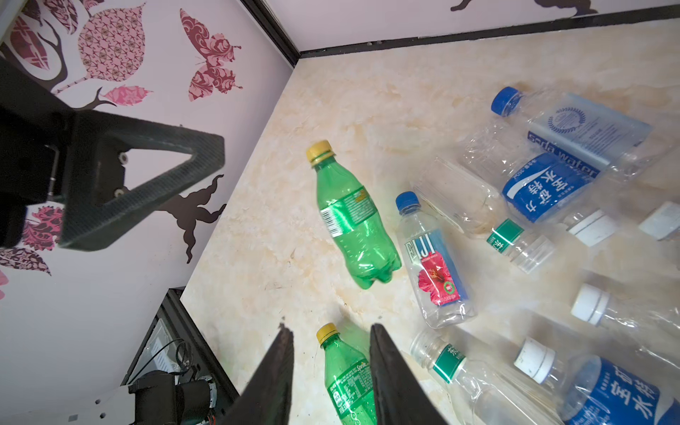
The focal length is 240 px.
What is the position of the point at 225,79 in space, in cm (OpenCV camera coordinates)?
(-27.5, -30.0, 62.6)

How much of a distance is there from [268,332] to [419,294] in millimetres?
291

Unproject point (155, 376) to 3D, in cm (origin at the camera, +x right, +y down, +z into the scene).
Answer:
(-26.3, 24.8, 35.9)

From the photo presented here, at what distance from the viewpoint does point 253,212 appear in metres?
0.574

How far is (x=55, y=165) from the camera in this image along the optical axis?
0.112 metres

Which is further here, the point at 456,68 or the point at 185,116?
the point at 185,116

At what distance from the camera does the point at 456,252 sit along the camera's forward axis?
316mm

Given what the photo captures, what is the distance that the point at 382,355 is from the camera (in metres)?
0.075

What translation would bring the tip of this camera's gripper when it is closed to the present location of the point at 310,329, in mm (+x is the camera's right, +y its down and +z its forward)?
(-32, 148, 300)

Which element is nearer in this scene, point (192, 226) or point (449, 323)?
point (449, 323)

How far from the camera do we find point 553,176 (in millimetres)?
238

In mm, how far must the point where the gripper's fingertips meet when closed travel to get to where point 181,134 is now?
113

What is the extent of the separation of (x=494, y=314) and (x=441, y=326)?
6.1 centimetres

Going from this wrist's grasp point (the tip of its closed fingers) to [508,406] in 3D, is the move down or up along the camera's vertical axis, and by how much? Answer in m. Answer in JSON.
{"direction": "down", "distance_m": 0.120}

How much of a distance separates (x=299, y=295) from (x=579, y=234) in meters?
0.381

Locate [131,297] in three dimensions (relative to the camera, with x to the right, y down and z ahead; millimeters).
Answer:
(-500, 226, 599)

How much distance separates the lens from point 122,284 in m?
0.579

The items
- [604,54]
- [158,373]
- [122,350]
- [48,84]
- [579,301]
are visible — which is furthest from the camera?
[122,350]

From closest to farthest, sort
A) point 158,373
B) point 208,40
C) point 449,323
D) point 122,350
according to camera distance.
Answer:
point 449,323 < point 158,373 < point 208,40 < point 122,350

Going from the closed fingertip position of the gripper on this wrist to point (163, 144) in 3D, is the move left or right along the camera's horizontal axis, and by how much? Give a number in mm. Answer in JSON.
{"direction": "left", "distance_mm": 82}

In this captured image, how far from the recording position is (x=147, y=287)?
62.2 centimetres

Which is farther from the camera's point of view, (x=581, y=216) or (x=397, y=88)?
(x=397, y=88)

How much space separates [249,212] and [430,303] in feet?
1.451

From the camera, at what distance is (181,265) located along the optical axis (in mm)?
669

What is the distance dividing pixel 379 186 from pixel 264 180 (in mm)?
306

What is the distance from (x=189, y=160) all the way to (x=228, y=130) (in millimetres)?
613

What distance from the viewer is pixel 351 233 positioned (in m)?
0.248
